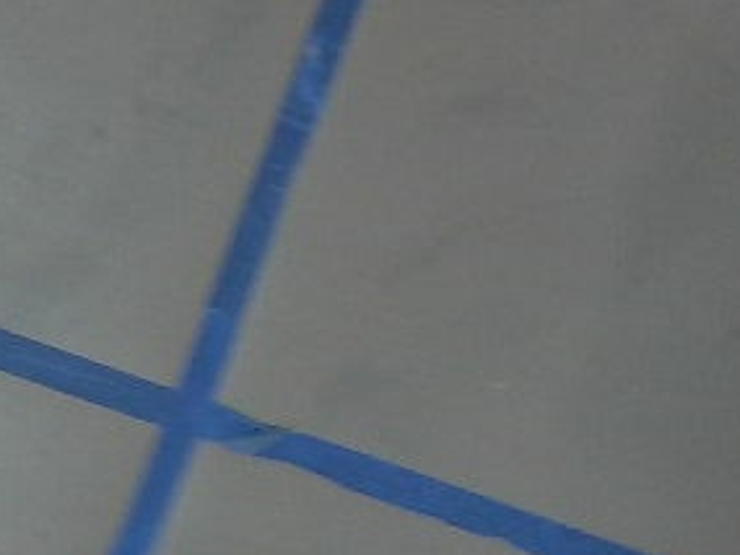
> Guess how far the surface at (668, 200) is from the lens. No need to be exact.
around 30 cm
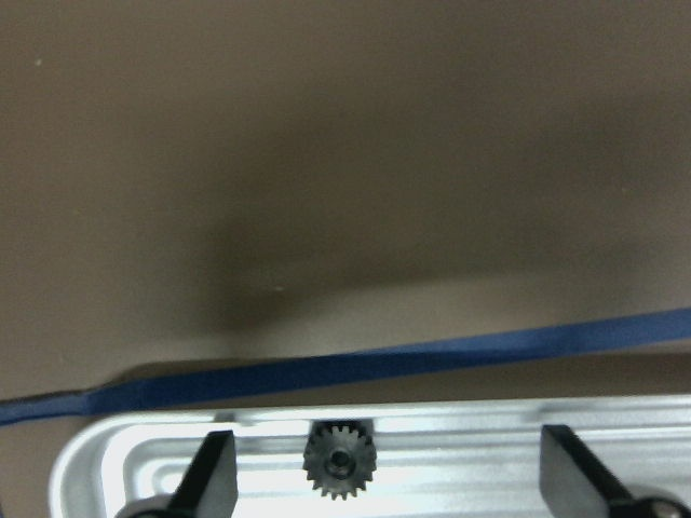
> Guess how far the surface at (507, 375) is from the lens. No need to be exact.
around 16 cm
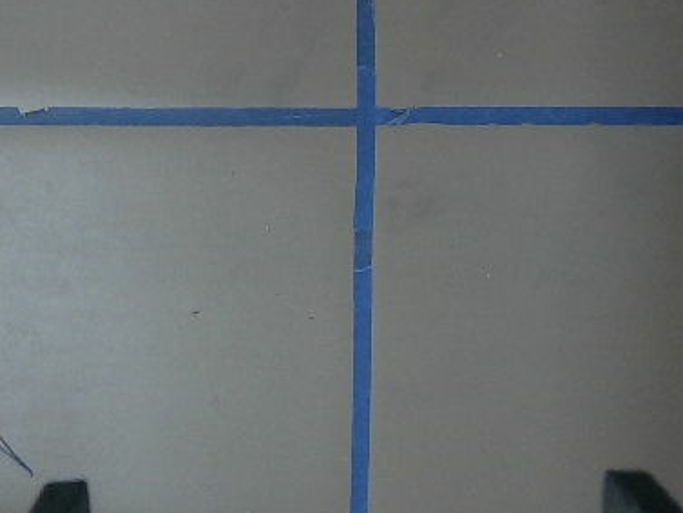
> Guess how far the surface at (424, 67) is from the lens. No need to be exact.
around 45 cm
